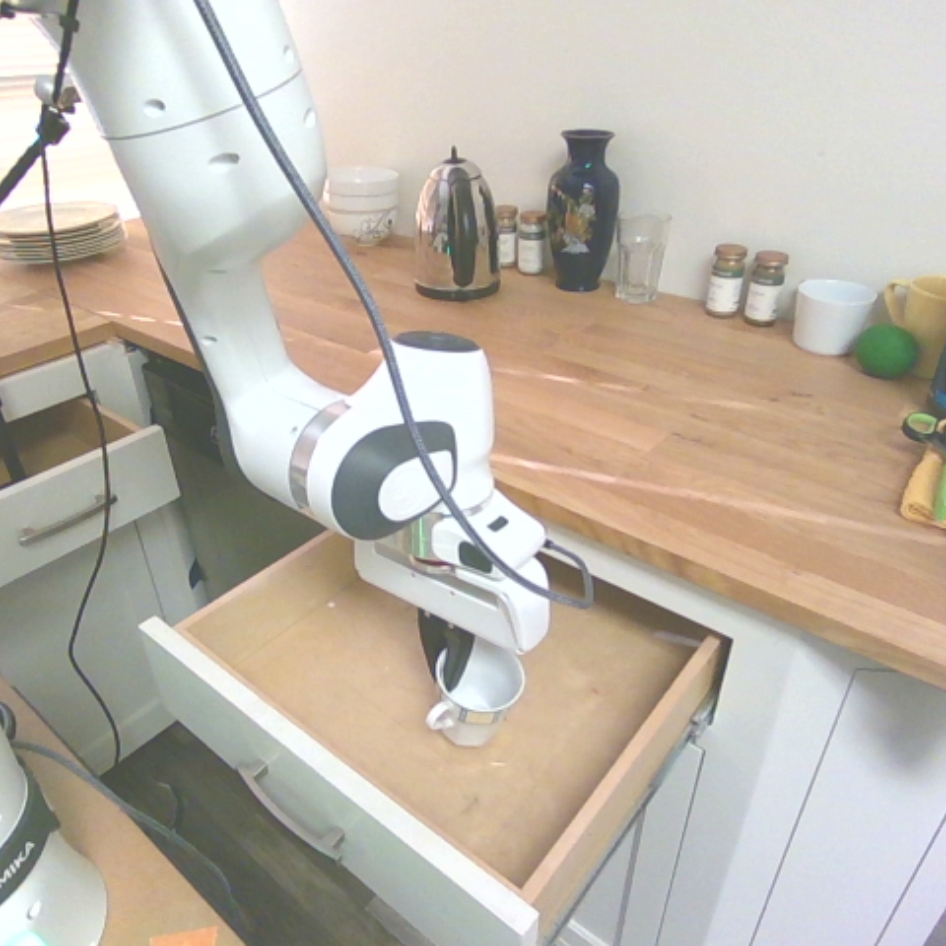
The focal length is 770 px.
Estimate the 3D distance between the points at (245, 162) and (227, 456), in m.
0.266
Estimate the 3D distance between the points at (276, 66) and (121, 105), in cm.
7.6
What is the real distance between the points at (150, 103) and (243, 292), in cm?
17.2
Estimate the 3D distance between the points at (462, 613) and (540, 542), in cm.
9.9
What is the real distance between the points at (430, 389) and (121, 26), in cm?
28.4
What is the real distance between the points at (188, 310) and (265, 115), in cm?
17.3
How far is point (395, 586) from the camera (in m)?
0.707
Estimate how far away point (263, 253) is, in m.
0.432
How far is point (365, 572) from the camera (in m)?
0.727
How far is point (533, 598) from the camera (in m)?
0.615
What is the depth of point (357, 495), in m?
0.511
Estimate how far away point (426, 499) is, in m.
0.547
